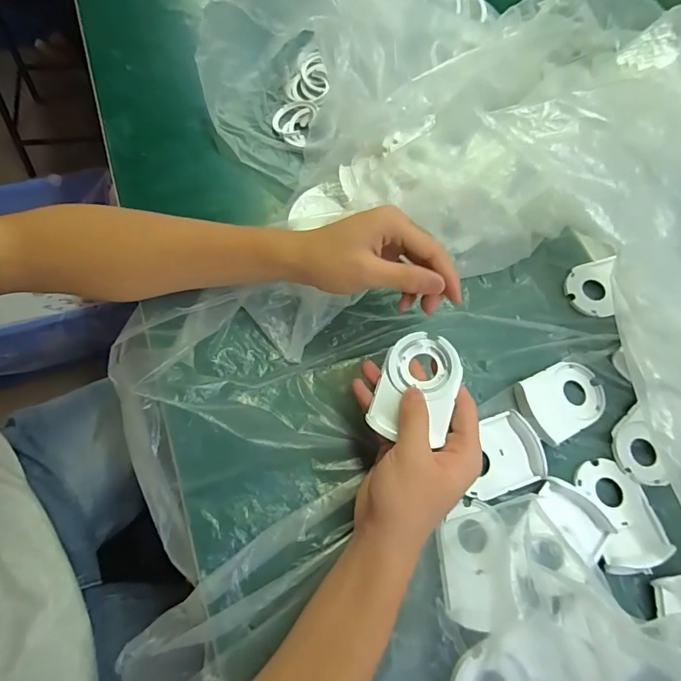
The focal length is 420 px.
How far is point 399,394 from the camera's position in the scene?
1.033 ft

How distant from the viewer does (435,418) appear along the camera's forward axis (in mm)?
306

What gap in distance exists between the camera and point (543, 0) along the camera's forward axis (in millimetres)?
457

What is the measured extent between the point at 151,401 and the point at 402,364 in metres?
0.19

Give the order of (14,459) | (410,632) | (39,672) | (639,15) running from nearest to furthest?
1. (410,632)
2. (39,672)
3. (14,459)
4. (639,15)

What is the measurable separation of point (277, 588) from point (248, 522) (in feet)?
0.16

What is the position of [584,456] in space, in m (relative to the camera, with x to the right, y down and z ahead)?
(0.208, 0.099, 0.366)

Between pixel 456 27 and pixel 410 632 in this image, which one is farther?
pixel 456 27

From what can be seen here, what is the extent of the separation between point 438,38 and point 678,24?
22.9 centimetres

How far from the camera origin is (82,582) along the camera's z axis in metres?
0.41

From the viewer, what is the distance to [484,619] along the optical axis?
0.967 ft

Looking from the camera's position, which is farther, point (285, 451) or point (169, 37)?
point (169, 37)

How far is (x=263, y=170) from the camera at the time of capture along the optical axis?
42.9 centimetres

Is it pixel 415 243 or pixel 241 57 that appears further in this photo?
pixel 241 57

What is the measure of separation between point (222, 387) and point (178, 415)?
43mm

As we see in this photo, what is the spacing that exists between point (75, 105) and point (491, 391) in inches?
74.74

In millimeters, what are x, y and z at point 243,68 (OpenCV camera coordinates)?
(-107, -301, 457)

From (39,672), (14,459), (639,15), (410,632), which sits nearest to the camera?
(410,632)

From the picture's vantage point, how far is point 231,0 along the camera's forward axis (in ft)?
1.31

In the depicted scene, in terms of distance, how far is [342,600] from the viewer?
261 millimetres

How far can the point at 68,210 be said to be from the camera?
1.067 feet

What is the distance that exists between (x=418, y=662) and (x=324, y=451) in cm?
15.1

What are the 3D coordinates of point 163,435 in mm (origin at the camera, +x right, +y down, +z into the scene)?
(-129, 69, 303)
